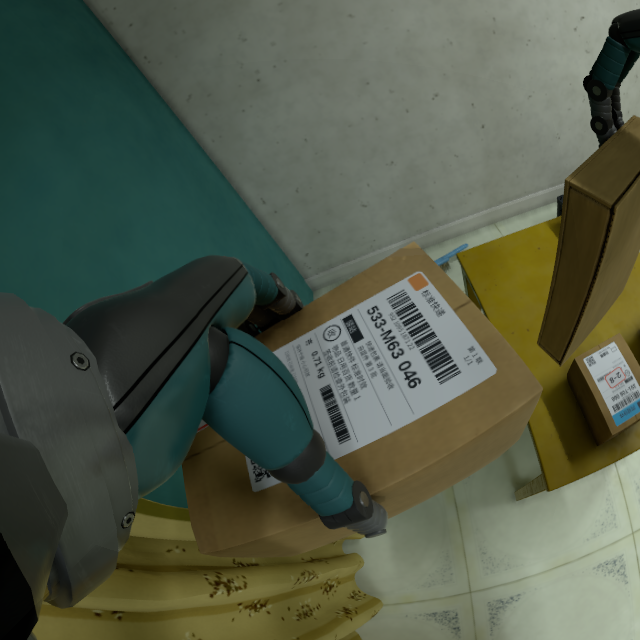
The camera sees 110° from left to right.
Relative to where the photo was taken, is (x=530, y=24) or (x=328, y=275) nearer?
(x=530, y=24)

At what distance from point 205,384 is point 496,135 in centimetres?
156.8

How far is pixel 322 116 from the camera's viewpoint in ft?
3.595

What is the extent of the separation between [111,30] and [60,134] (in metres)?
0.642

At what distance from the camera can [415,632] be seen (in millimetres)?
743

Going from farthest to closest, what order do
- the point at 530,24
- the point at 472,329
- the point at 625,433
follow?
the point at 530,24, the point at 625,433, the point at 472,329

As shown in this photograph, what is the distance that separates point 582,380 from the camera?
1.400 feet

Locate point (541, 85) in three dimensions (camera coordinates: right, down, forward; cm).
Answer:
(93.6, -99.1, 93.4)

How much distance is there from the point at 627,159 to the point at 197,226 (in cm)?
103.9

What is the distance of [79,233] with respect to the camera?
21.06 inches

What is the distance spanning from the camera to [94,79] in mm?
619

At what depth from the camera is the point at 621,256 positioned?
0.168m

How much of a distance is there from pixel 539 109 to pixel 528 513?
1.602 metres

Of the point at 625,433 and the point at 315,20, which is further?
the point at 315,20

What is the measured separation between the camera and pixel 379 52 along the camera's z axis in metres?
0.897

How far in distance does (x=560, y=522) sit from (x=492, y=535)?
242 millimetres

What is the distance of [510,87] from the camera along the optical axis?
3.170ft

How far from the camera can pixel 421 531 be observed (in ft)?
3.156

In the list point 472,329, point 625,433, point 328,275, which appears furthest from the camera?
point 328,275

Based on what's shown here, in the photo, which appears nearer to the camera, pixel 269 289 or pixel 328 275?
pixel 269 289

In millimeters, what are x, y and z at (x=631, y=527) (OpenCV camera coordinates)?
(1032, 688, 592)

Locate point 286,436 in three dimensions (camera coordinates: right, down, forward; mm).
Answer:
(-10, 35, 94)

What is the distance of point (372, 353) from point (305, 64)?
1.191 metres
